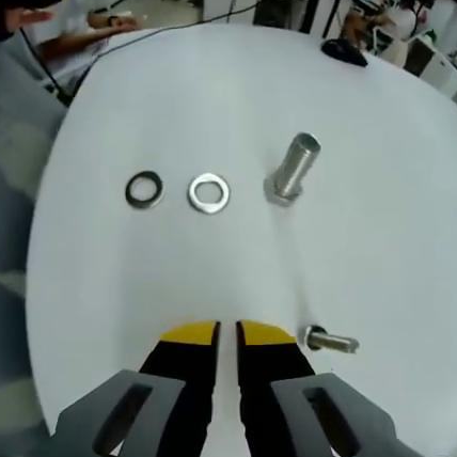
### Would moving the large silver bolt seen at (281, 185) a bit to the left, as the camera sees it, bring it sideways closer to the small washer seen at (209, 208)?
Yes

### From the camera's view, which way should the small washer seen at (209, 208) not be slid if it is meant to get closer to the large silver bolt seen at (281, 185) sideways: left or right?
Left

